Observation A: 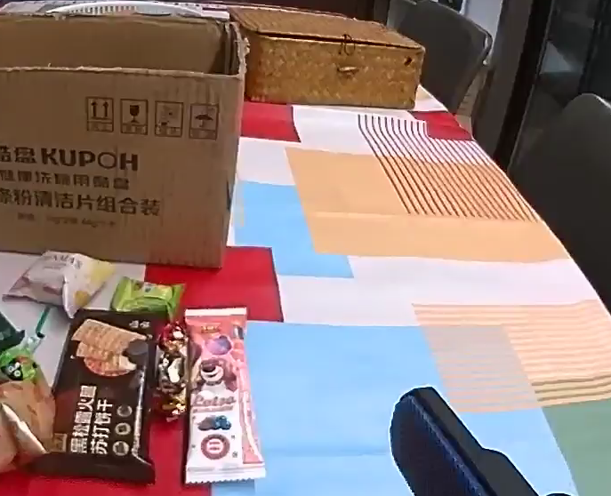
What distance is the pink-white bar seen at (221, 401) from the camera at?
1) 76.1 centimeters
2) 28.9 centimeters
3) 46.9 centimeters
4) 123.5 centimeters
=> 2)
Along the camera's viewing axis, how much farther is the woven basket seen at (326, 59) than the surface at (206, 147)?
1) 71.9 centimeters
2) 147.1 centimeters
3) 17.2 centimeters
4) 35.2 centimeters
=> 4)
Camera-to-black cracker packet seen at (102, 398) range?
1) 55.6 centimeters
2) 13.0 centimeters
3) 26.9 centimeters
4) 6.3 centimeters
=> 3)
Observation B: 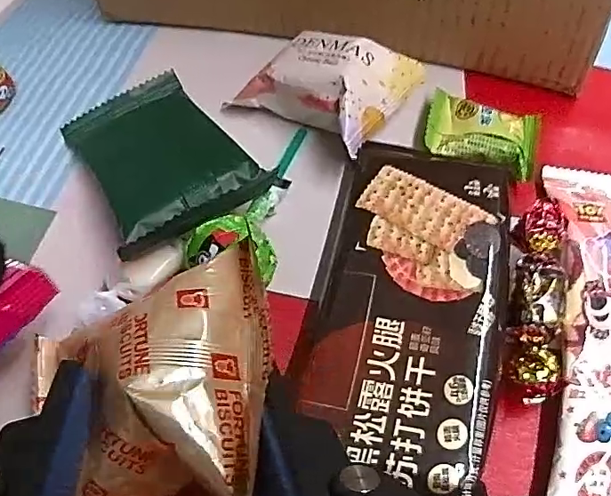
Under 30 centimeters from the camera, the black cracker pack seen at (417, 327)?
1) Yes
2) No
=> 1)
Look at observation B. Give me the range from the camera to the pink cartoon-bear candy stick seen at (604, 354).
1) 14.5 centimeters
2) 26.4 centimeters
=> 1)
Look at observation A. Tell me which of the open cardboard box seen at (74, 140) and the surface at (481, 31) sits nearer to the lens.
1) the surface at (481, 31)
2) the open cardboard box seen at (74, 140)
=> 2)
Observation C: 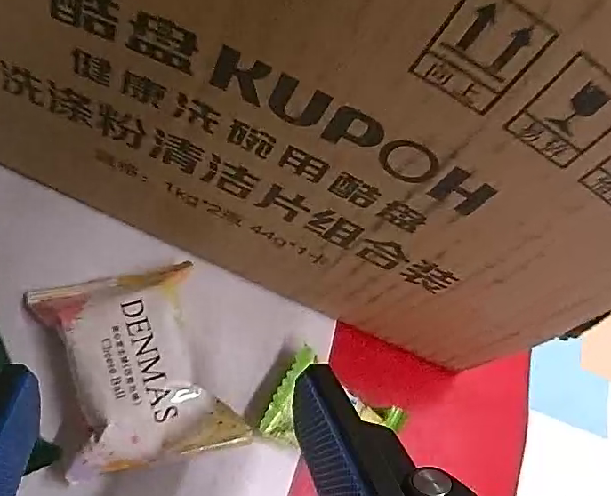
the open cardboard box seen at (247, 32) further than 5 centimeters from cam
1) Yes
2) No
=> 1)
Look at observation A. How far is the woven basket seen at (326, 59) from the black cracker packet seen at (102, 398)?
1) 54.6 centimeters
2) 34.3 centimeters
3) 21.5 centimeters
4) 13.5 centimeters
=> 1)
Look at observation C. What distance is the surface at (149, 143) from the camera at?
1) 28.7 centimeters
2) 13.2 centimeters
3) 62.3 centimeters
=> 2)
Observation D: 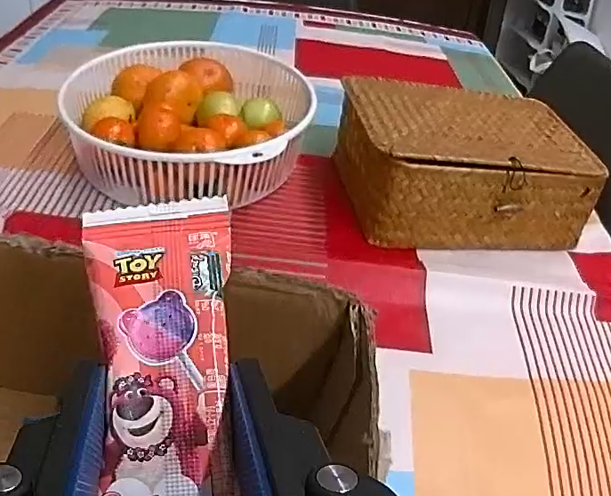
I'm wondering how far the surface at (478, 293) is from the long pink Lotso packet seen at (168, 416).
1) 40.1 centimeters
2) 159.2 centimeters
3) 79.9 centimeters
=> 1)
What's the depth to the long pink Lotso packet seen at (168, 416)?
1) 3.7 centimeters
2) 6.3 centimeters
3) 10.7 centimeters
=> 3)
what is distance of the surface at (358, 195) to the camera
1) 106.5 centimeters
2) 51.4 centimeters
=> 2)
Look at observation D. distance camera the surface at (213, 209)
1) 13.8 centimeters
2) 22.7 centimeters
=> 1)
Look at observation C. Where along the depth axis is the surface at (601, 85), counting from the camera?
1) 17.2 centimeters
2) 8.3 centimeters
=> 2)
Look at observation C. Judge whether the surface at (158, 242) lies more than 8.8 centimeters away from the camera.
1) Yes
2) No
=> 1)
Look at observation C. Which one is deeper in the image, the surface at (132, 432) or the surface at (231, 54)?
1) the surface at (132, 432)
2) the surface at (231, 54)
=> 1)
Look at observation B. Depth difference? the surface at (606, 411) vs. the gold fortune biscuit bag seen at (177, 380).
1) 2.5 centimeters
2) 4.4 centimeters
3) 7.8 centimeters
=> 2)
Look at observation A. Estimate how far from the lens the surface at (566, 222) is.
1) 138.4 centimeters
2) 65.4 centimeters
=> 2)
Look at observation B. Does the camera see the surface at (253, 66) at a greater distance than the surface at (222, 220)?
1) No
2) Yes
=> 2)
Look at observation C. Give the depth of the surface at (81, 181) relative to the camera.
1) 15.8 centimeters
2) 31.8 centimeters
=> 1)
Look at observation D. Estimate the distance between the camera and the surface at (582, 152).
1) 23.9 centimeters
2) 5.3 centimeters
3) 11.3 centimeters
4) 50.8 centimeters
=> 4)
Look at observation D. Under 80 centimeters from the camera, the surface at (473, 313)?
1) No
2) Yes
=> 2)
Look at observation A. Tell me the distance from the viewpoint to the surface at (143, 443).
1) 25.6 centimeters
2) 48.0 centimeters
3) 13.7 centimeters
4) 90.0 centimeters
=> 1)
